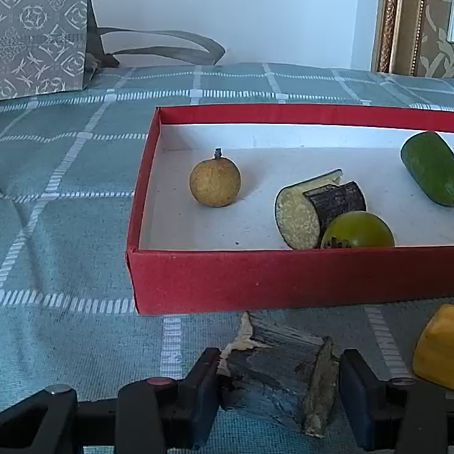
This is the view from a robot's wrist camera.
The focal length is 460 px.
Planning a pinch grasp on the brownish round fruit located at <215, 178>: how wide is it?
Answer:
3.0 cm.
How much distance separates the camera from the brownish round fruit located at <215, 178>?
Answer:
25.3 cm.
